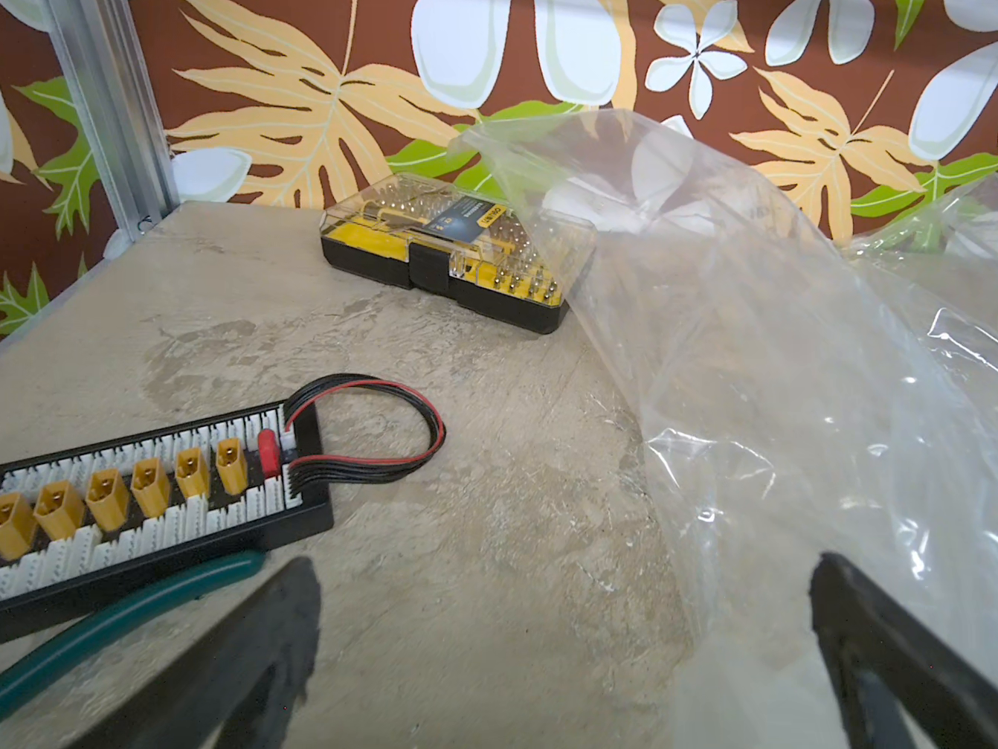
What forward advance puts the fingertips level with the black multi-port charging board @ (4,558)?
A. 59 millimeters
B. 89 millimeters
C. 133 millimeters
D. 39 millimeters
A.
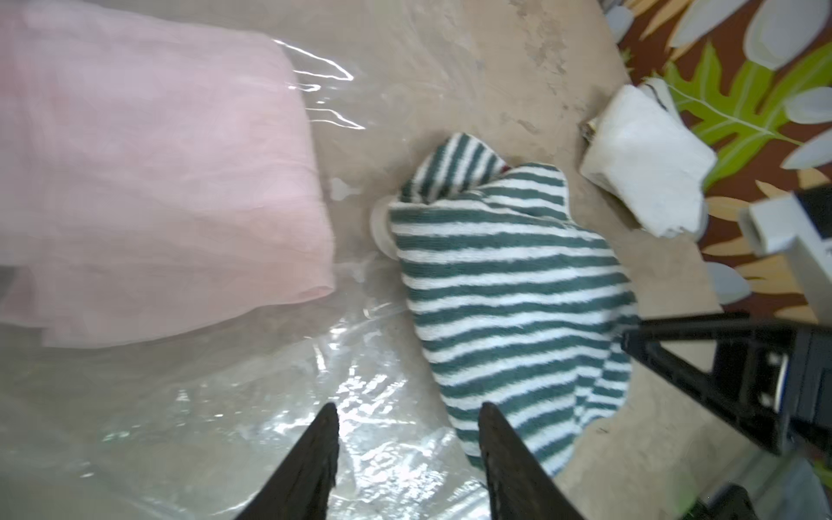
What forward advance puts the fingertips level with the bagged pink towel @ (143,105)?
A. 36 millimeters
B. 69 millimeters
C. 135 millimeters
C.
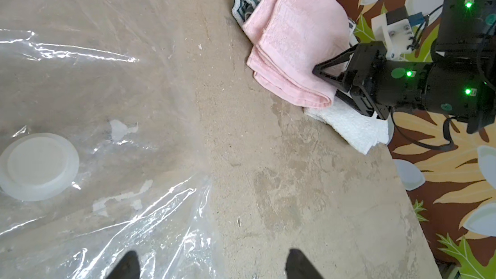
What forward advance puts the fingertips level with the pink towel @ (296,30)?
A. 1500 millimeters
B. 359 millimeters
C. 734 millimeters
B.
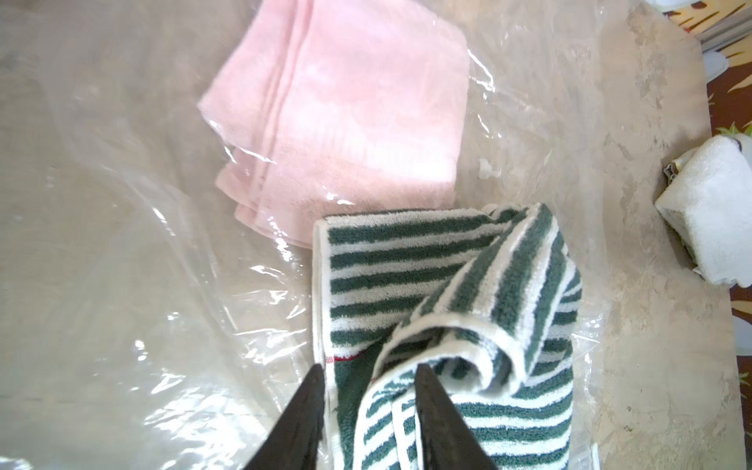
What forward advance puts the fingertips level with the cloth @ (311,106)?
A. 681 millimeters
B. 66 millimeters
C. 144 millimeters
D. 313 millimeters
C.
